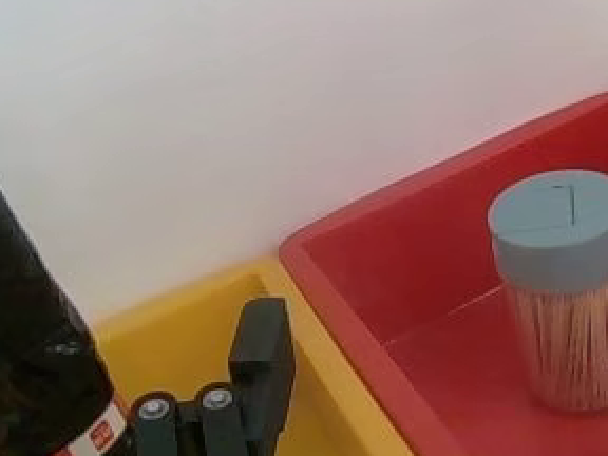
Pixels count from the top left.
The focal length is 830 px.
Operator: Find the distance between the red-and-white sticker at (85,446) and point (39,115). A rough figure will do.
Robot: Approx. 12 centimetres
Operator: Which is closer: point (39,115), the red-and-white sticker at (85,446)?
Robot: The red-and-white sticker at (85,446)
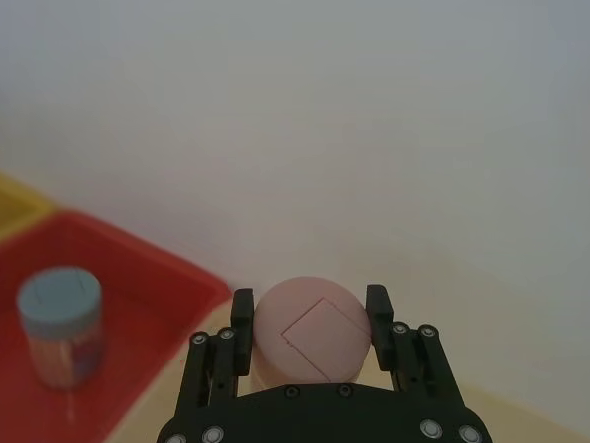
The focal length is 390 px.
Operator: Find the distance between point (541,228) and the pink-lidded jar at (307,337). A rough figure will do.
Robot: Approx. 17 centimetres
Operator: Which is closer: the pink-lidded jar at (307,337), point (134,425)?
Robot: The pink-lidded jar at (307,337)
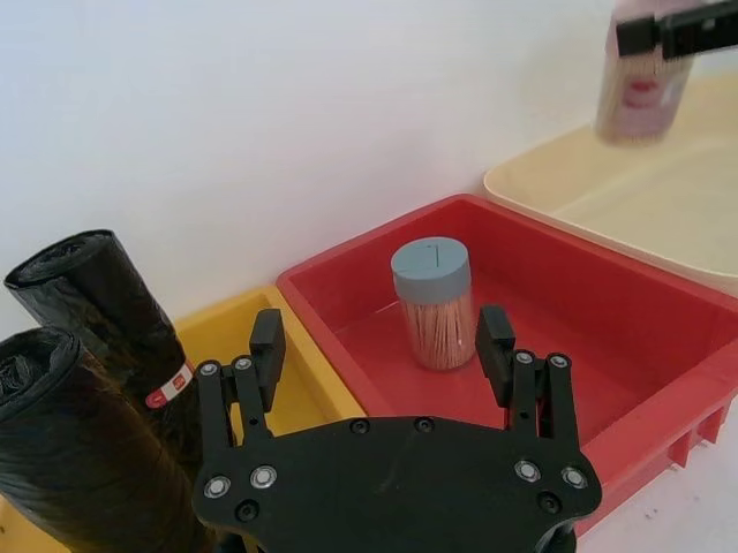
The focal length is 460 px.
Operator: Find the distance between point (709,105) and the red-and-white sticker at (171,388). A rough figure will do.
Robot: Approx. 61 centimetres
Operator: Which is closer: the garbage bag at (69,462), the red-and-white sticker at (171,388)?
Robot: The garbage bag
